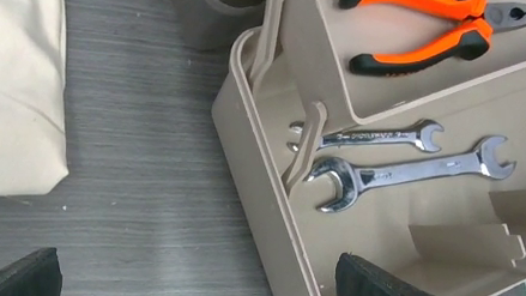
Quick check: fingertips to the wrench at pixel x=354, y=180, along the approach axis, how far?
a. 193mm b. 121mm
a
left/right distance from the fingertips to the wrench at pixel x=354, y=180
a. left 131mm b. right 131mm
b
